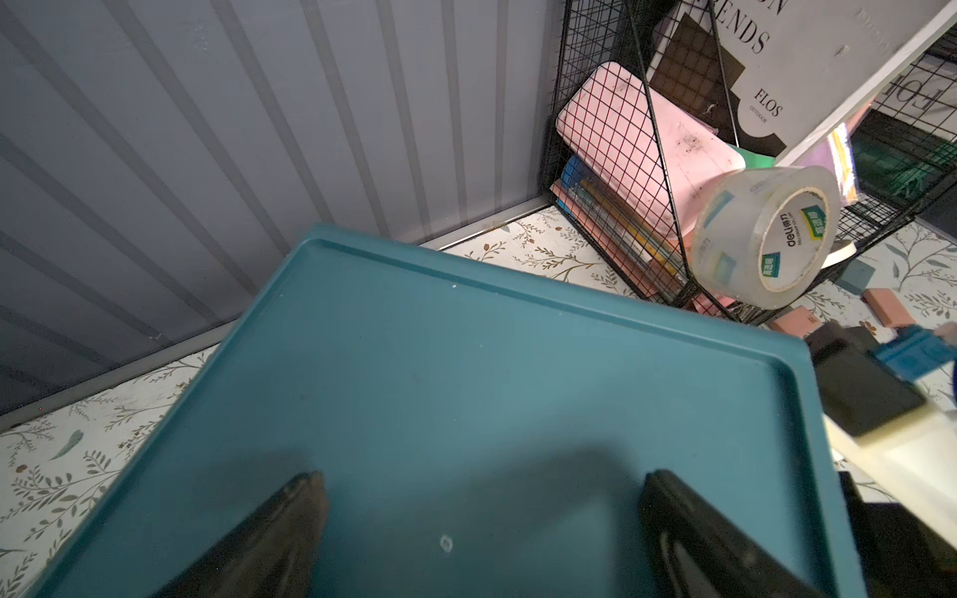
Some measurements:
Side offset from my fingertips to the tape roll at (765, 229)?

22 centimeters to the right

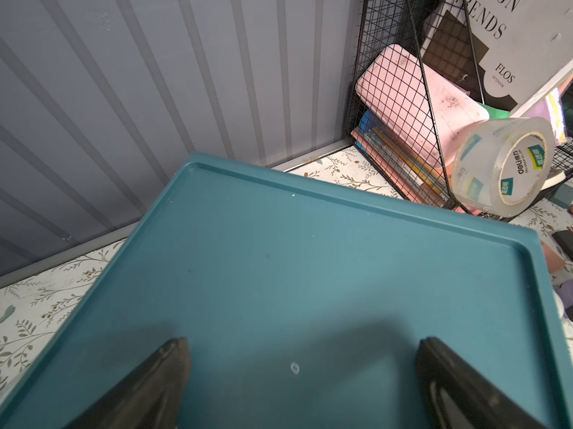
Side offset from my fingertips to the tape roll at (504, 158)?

22 centimeters to the right

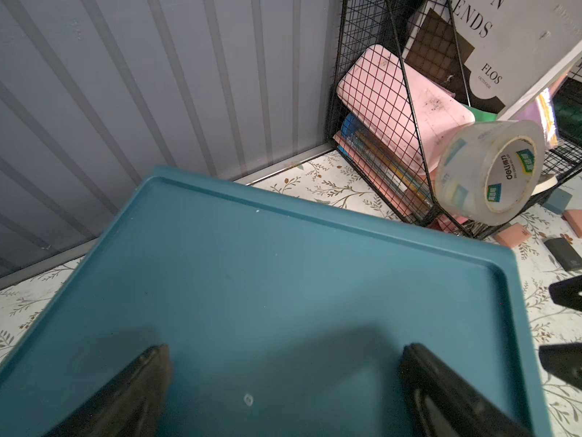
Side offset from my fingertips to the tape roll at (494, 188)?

27 centimeters to the right

